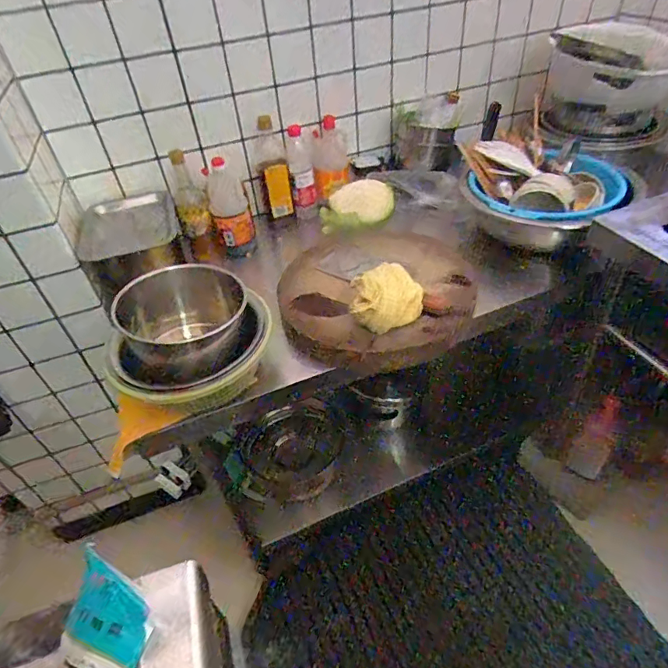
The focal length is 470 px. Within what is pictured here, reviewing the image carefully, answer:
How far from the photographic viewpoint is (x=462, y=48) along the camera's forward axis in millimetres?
1254

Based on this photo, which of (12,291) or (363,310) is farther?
(12,291)

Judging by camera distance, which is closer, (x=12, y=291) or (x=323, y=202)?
(x=12, y=291)

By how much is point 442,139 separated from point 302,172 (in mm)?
356

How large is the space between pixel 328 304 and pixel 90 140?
0.66 meters

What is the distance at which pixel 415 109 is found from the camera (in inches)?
49.40

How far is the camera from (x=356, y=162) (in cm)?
132.3

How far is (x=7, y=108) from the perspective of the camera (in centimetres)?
82.6

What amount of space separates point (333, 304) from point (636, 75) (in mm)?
927

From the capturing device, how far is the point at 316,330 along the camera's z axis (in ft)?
2.75

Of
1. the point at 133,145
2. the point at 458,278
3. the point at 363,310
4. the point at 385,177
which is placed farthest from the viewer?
the point at 385,177

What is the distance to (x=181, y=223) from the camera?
41.42 inches

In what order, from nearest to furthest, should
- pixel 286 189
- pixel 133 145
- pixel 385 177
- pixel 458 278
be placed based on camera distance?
pixel 458 278 → pixel 133 145 → pixel 286 189 → pixel 385 177

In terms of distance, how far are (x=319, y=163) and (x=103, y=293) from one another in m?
0.67

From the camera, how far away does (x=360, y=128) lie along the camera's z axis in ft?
4.38

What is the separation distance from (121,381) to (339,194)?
664 millimetres

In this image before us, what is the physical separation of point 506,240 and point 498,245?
33 mm

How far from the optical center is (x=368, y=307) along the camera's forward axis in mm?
775

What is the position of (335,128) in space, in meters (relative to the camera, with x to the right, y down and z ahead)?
(0.005, -0.535, 1.213)

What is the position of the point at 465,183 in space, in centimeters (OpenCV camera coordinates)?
(30.2, -34.4, 106.3)

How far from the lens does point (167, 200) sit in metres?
1.15

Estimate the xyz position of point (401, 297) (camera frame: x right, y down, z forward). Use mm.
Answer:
(116, -64, 799)

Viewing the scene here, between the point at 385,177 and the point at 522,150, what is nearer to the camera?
the point at 522,150
